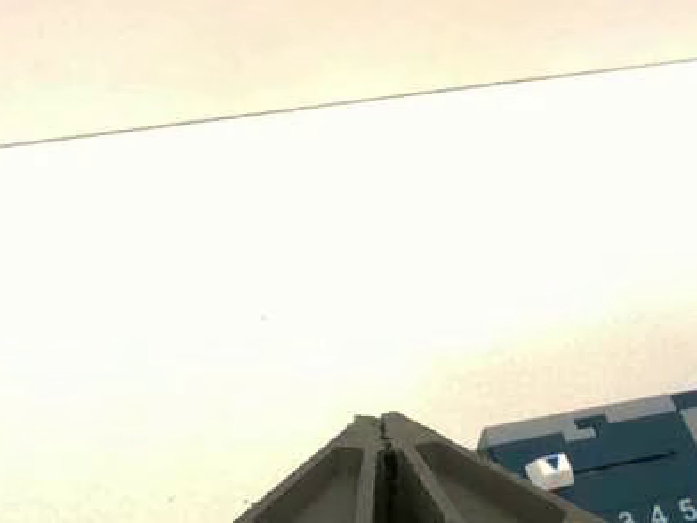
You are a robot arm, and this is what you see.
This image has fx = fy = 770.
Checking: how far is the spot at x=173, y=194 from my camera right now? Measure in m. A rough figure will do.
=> 0.60 meters
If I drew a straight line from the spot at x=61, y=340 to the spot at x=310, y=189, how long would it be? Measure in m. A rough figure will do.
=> 0.22 meters
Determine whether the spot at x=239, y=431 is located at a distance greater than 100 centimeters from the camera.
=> nope
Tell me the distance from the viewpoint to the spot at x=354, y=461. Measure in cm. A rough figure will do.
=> 11 centimeters
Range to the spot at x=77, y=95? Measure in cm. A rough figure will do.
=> 62 centimeters
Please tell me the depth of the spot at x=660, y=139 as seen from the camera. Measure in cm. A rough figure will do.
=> 66 centimeters
